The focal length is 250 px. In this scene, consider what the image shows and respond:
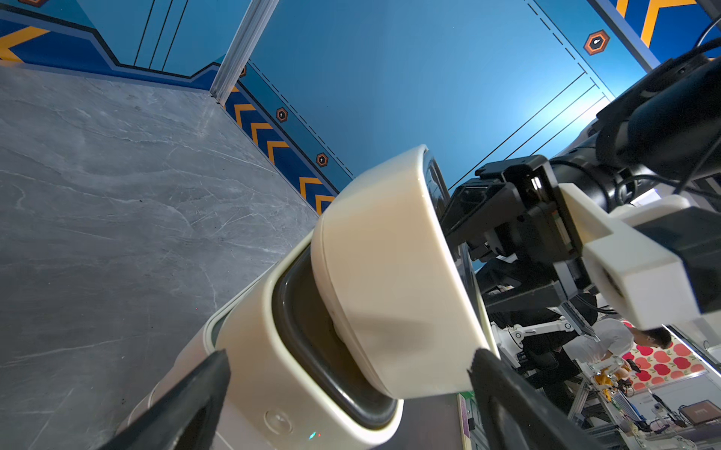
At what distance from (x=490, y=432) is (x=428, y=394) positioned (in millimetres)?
43

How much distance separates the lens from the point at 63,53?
507 mm

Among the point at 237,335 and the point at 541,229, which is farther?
the point at 541,229

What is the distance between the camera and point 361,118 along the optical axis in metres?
0.764

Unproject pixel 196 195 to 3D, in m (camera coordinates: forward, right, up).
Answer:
(0.540, -0.332, 0.051)

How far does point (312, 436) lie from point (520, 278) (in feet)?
0.595

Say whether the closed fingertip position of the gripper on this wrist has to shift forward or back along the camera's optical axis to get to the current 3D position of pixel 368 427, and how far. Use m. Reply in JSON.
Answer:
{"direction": "forward", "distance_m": 0.040}

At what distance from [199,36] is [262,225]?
21.09 inches

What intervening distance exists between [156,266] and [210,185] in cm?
23.0

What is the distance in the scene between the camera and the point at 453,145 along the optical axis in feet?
2.315

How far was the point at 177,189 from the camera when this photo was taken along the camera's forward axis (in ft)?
1.690

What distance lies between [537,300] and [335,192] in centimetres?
72.4

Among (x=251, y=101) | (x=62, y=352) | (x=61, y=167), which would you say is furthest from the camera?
(x=251, y=101)

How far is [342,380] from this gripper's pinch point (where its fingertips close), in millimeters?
51

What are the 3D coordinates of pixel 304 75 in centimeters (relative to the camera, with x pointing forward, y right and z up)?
(77.9, -14.9, 41.9)

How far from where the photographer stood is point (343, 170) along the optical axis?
834 millimetres

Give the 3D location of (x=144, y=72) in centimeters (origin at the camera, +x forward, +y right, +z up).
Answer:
(65.8, -54.3, 36.4)

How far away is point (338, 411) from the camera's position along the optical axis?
131mm

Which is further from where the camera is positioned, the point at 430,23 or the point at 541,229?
the point at 430,23

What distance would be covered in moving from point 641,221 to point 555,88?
65.7 centimetres

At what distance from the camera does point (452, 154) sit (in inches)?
28.14

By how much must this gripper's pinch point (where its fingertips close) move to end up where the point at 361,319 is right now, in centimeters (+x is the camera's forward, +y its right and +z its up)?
(1.7, 0.4, 1.0)

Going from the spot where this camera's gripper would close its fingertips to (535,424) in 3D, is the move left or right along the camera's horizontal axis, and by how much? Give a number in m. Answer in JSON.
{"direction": "right", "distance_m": 0.047}

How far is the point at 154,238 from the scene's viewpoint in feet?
1.397

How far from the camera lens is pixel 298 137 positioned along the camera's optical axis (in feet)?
2.782

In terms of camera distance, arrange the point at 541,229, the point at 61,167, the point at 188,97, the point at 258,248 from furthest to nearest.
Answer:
the point at 188,97, the point at 258,248, the point at 61,167, the point at 541,229

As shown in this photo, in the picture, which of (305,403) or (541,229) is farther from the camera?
(541,229)
